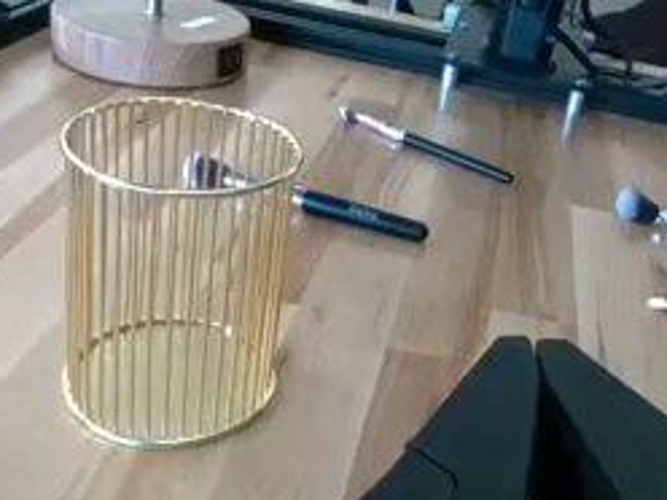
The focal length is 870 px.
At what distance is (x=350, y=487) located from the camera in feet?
1.046

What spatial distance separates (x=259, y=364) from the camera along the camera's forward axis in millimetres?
338

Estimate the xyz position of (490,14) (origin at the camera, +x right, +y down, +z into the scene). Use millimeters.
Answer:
(138, -206, 746)

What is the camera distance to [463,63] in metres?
0.721

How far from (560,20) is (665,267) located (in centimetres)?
32.5

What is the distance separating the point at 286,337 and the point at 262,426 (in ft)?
0.196

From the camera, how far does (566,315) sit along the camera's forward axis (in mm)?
432

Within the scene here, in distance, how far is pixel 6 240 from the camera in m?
0.437

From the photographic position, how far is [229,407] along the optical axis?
1.097 ft

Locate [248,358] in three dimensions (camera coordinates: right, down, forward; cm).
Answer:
(-3.0, 4.0, 33.2)

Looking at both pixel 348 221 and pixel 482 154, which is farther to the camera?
pixel 482 154

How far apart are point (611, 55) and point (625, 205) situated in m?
0.290

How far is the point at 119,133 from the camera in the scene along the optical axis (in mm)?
328

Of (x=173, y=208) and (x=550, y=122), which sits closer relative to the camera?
(x=173, y=208)

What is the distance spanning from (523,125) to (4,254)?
39.3cm

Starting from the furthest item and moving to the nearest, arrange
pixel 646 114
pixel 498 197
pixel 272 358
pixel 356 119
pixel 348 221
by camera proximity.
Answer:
pixel 646 114, pixel 356 119, pixel 498 197, pixel 348 221, pixel 272 358

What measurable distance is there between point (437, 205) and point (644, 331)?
151 millimetres

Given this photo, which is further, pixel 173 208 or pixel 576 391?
pixel 173 208

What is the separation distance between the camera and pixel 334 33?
0.748m

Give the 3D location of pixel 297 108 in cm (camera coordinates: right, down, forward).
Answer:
(-2.4, -10.0, 62.7)

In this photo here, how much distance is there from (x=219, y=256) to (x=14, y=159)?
0.838 ft

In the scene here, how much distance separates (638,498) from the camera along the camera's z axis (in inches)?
2.53

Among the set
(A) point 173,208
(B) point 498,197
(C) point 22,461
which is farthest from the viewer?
(B) point 498,197
